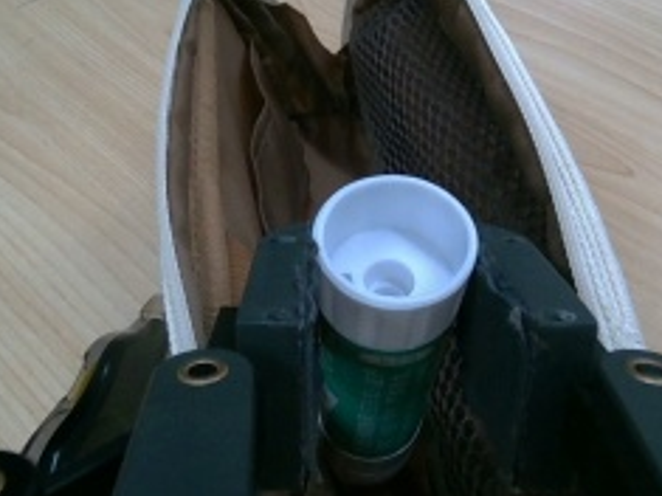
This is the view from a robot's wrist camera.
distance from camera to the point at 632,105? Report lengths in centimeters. Roughly 27.9 centimeters.
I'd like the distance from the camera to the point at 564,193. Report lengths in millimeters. Around 93 millimeters.
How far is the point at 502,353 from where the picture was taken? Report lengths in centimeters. Somewhere near 8.0 centimeters.
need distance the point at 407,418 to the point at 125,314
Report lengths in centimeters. About 15.6 centimeters apart.
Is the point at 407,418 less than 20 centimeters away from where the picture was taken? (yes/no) Yes.
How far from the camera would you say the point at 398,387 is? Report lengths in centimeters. Its depth is about 10.1 centimeters.
